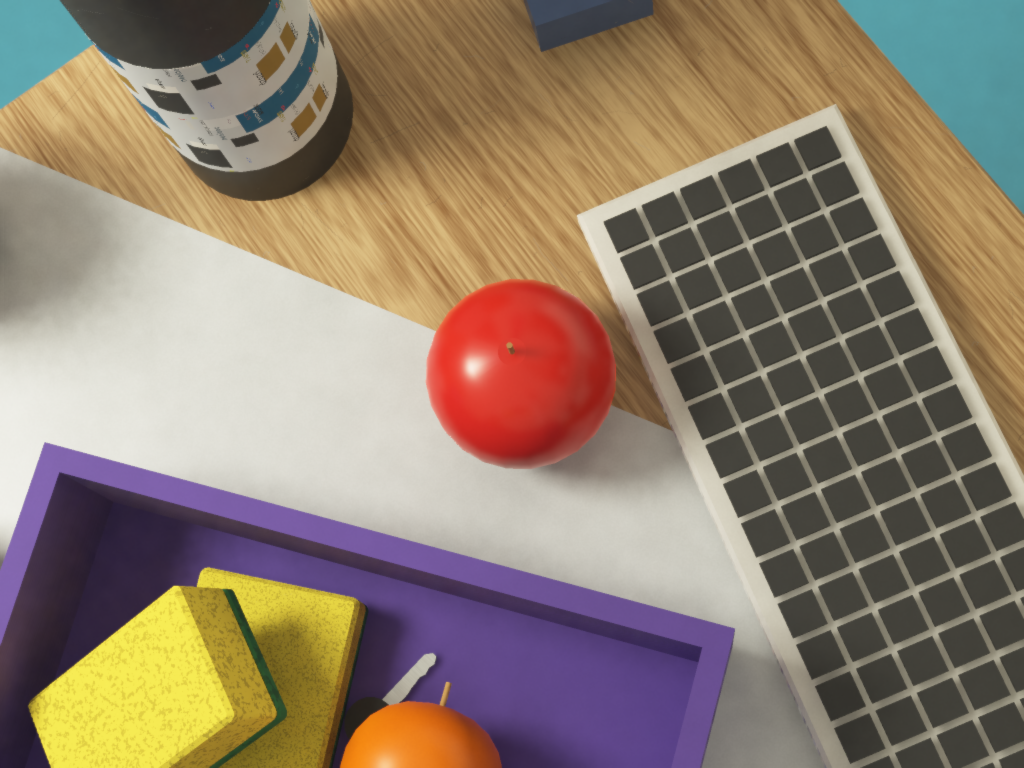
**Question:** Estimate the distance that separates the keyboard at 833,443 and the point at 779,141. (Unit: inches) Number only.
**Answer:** 5.7

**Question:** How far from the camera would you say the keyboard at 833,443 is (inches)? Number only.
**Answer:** 31.0

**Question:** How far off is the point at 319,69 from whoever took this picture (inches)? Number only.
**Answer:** 31.3

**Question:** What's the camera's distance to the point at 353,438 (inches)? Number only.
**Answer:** 32.6

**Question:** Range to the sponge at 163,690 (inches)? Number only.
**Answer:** 28.5

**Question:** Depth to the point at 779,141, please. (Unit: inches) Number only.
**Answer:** 32.5

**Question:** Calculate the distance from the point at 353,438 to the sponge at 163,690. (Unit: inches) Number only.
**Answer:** 6.2

